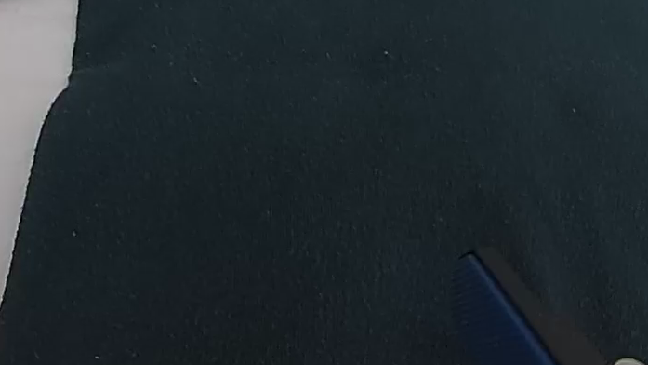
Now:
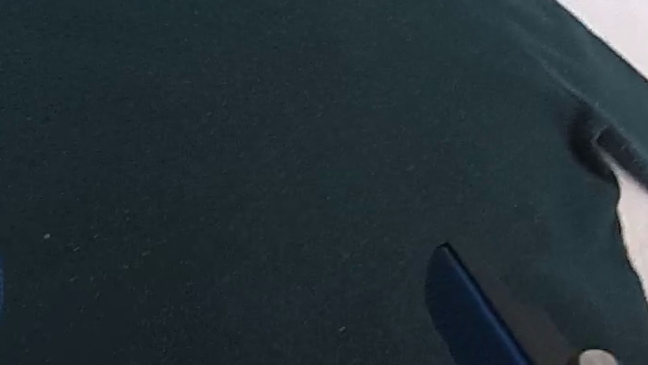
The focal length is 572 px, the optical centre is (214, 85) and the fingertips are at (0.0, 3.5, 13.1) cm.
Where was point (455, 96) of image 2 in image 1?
out of view
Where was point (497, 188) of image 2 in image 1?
out of view
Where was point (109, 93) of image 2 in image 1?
out of view
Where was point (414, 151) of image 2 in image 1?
[602, 13]
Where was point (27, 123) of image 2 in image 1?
[354, 2]
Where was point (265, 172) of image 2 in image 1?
[507, 25]
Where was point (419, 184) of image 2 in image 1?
[609, 32]
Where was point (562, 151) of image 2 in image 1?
out of view
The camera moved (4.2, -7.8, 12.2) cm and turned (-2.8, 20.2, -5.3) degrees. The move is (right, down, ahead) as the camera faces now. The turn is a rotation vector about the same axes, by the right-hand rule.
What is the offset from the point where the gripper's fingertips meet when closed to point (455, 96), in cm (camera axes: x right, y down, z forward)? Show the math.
In image 1: out of view, so can't triangulate
Depth by eye ~ 28.5 cm
Right of the camera ~ 12.9 cm
Down from the camera ~ 0.6 cm
From the fingertips = (right, down, depth) - fingertips = (12.9, 0.6, 28.5) - (0.0, 3.5, 13.1) = (12.9, -2.9, 15.4) cm
If I closed now, would that point be between the fingertips? no
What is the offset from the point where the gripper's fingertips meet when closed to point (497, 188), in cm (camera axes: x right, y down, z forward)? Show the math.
In image 1: out of view, so can't triangulate
Depth by eye ~ 25.3 cm
Right of the camera ~ 13.9 cm
Down from the camera ~ 5.1 cm
From the fingertips = (right, down, depth) - fingertips = (13.9, 5.1, 25.3) - (0.0, 3.5, 13.1) = (13.9, 1.6, 12.2) cm
If I closed now, would that point be between the fingertips? no
